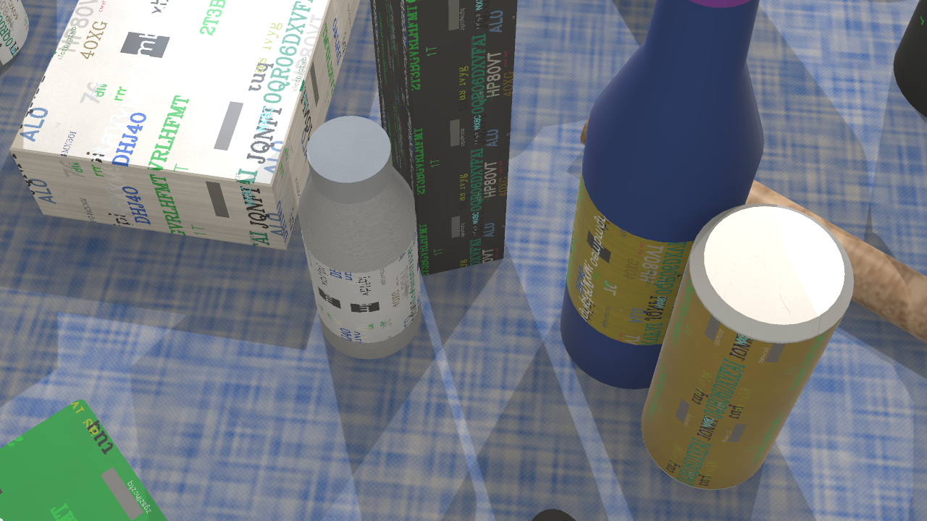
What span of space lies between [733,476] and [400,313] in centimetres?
14.8

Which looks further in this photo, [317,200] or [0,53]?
[0,53]

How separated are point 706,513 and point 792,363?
4.50 inches

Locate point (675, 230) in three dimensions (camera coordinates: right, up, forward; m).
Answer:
(0.072, 0.010, 0.410)

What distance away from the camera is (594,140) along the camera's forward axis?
407 millimetres

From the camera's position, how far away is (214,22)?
1.824 ft

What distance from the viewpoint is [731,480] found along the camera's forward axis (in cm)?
47.9

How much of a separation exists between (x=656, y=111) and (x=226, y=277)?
0.241m

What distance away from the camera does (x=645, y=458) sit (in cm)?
49.7

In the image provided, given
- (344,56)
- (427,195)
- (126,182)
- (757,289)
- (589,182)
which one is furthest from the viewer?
(344,56)

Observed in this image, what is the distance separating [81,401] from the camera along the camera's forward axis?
0.510 meters

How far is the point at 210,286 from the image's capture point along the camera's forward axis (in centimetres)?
54.1

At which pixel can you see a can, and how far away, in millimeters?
[743,341], 384 millimeters

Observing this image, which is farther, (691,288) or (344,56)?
(344,56)

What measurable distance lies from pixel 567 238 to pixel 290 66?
148 millimetres

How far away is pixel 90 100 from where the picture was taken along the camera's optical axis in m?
0.532

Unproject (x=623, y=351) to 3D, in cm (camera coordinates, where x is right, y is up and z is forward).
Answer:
(6.5, -3.7, 48.7)

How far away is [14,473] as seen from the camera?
0.493m
